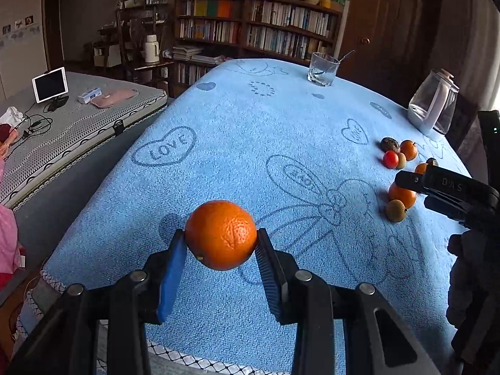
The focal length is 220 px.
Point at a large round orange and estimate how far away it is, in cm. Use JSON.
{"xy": [221, 236], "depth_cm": 10.1}
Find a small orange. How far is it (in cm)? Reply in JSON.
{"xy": [406, 198], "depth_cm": 19.3}
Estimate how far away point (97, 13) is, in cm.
232.7
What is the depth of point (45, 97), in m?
0.928
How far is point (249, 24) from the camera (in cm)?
159.9
